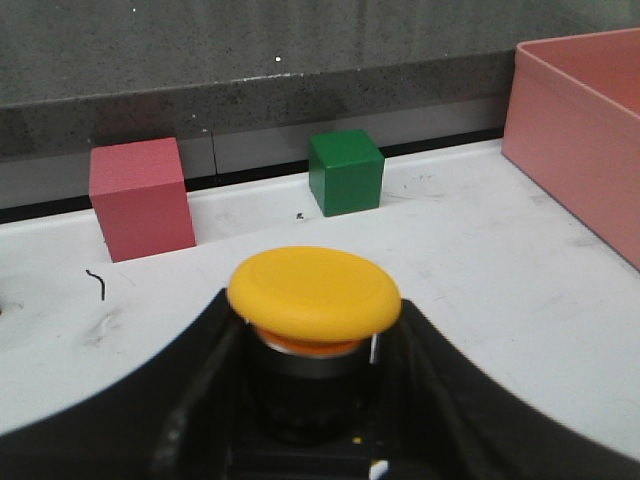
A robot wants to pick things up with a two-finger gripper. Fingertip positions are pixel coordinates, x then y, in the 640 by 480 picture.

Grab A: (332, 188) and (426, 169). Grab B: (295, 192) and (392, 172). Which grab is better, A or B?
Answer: B

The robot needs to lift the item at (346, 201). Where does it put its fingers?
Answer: [[296, 187], [388, 169]]

